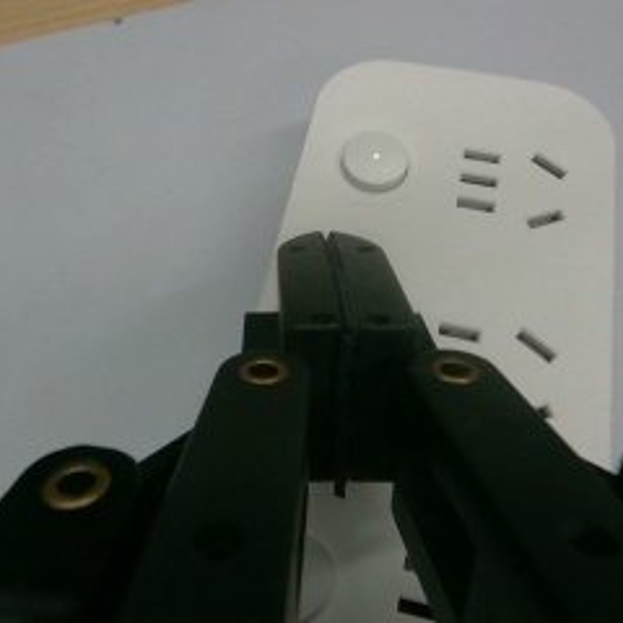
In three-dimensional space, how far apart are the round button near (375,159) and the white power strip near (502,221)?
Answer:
3.0 cm
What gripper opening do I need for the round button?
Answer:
1.4 cm
